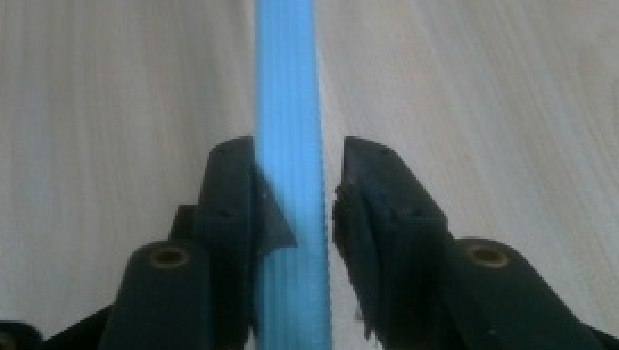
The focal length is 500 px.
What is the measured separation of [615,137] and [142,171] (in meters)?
0.203

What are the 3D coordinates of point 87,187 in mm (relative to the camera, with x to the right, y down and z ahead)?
(-88, 5, 189)

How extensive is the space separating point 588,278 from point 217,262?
7.21 inches

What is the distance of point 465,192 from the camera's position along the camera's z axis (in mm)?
214

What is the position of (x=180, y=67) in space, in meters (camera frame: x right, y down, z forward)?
(-0.056, -0.047, 0.208)

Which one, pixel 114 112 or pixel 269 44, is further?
pixel 114 112

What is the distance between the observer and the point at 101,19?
8.31 inches

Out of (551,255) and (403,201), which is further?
(551,255)

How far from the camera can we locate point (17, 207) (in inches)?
7.23

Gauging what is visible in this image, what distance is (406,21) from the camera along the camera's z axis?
0.779ft

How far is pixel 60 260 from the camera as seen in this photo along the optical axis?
0.179m

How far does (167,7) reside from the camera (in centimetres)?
21.6

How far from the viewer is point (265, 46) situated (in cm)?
9.9

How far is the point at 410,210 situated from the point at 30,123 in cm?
17.8

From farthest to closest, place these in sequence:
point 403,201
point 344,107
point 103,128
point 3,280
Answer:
point 344,107 → point 103,128 → point 3,280 → point 403,201

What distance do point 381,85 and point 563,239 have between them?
96mm

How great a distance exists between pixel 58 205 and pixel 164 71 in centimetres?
7.1

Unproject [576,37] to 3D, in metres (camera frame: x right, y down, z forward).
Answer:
(0.125, -0.065, 0.244)

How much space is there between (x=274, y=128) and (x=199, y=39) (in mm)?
139

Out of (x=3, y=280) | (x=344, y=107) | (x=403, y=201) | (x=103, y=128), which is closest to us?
(x=403, y=201)

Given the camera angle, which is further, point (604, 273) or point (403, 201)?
point (604, 273)

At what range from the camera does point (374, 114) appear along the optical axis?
22.0 centimetres

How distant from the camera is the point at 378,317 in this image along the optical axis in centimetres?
8.0
